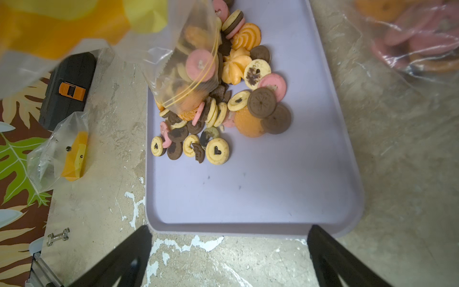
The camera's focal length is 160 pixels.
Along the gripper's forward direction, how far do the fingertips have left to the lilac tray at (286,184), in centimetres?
approximately 6.2 cm

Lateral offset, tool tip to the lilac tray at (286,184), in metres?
right by 0.055 m

